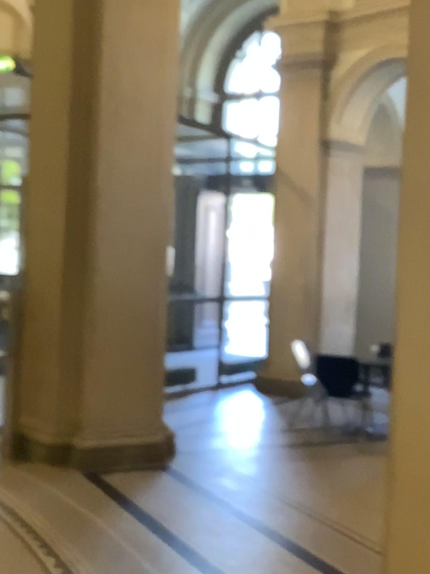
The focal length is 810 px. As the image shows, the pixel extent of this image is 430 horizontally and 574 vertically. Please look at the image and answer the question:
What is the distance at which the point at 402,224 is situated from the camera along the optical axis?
2.72m

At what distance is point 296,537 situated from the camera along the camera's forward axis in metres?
4.72

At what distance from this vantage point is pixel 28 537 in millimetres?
4528

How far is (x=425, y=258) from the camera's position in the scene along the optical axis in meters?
2.58

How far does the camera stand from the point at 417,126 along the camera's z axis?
2629mm

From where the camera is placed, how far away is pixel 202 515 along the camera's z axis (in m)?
5.00

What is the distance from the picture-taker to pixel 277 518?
5003 millimetres

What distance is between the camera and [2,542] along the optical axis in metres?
4.46

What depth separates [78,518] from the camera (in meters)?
4.84
